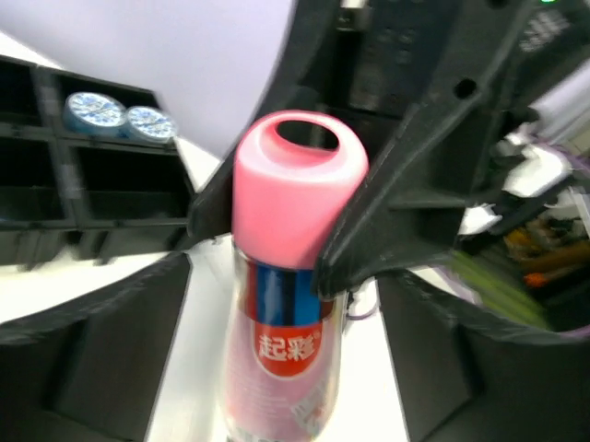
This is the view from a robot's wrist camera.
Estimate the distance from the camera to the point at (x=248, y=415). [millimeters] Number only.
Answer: 139
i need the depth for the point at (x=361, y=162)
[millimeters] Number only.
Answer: 107
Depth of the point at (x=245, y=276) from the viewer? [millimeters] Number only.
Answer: 121
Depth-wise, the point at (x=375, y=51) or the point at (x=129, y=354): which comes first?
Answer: point at (x=129, y=354)
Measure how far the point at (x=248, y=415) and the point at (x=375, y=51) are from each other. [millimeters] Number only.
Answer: 155
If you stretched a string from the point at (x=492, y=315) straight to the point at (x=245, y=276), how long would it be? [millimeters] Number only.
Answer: 73
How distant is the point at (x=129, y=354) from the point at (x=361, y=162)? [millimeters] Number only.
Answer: 86
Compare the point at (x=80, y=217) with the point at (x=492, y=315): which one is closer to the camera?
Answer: point at (x=492, y=315)
